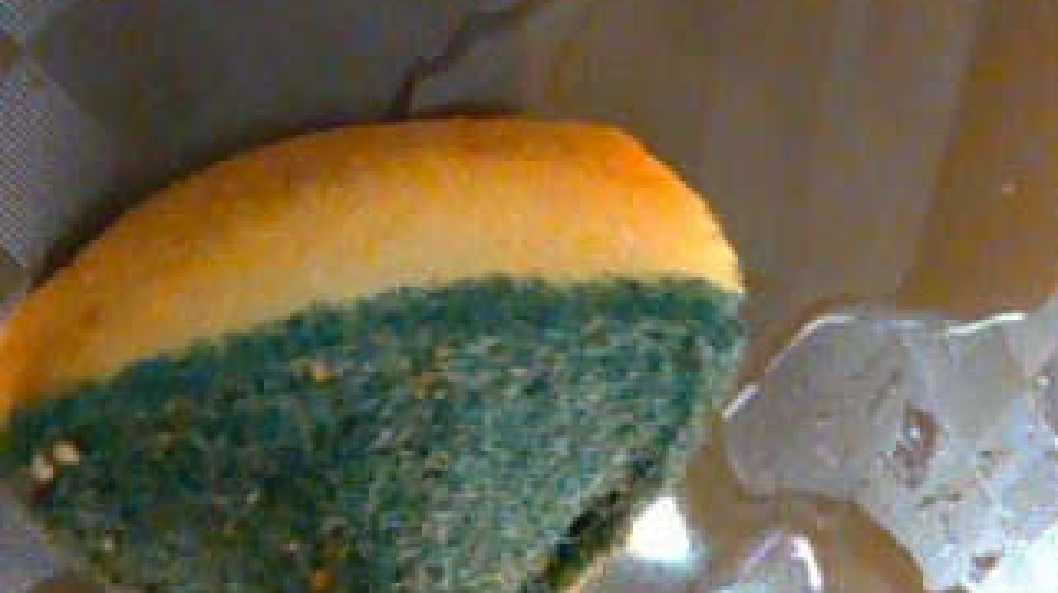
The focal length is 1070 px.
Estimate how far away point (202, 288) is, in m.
0.078
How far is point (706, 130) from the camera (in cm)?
11.1
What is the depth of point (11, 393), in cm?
8.2
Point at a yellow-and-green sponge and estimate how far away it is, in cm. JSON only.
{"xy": [393, 400], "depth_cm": 7.5}
